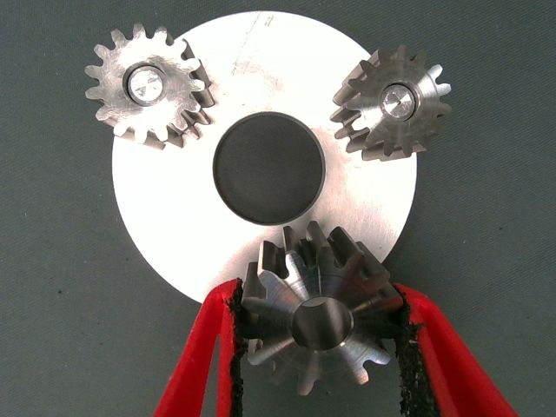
Operator: What's the 3D distance the point at (48, 292) to the brushed silver metal disc near (260, 86)? In inches, please. Digits only.
Robot: 5.2
Operator: If you measured from the camera, would the point at (48, 292) or the point at (153, 39) be closer?
Robot: point at (153, 39)
Operator: Let me check the distance from the point at (23, 73) to the point at (361, 170). In inches, please. Digits only.
Robot: 6.0
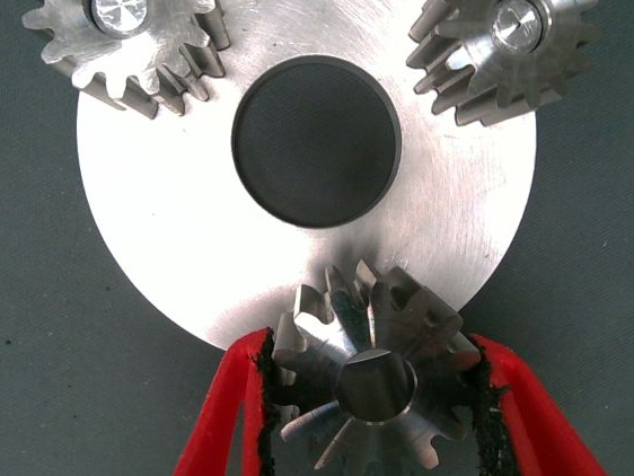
Operator: What's the 3D distance the silver disc near (185, 204) to the point at (231, 273)? In inches, please. Digits only.
Robot: 0.9
Operator: If you measured from the camera, would the silver disc near (185, 204) or the point at (599, 297) be closer?
Robot: silver disc near (185, 204)
Operator: Let me check the distance from the point at (413, 225) to the point at (173, 425). In inches, please. Digits only.
Robot: 3.9
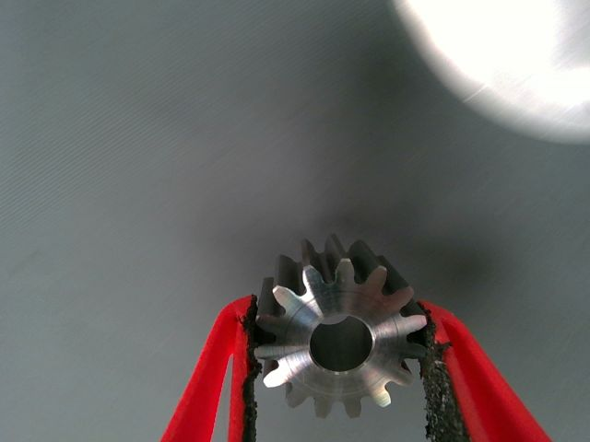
Operator: What's the 3D distance the disc near (516, 64) to the point at (409, 167)? In inches, please. Digits only.
Robot: 1.7
Operator: If you measured from the camera, would the disc near (516, 64) or the point at (560, 326) be closer?
Robot: disc near (516, 64)
Operator: Let me check the distance from the point at (256, 302) to the point at (463, 406). In inches, please. Digits only.
Robot: 2.0
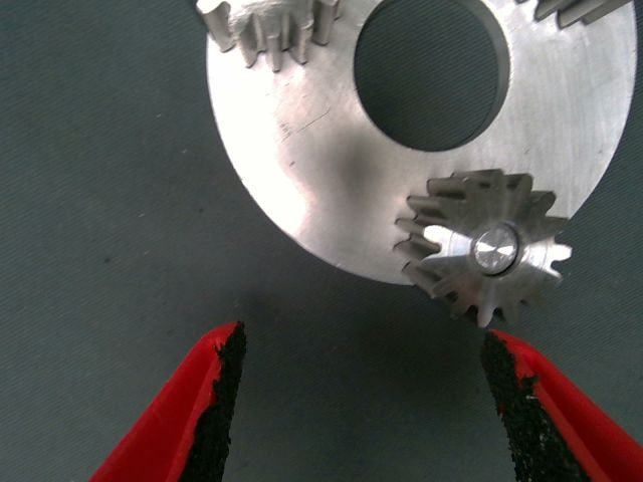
Operator: What's the 3D distance the point at (328, 368) to the shiny carrier pin near (493, 248)? In inches, please. Digits only.
Robot: 2.8
Operator: If you measured from the camera, would the point at (328, 368) or the shiny carrier pin near (493, 248) be closer?
Robot: shiny carrier pin near (493, 248)
Operator: Let me check the distance from the point at (497, 458) to the point at (256, 179). In inches, please. Digits only.
Robot: 5.5
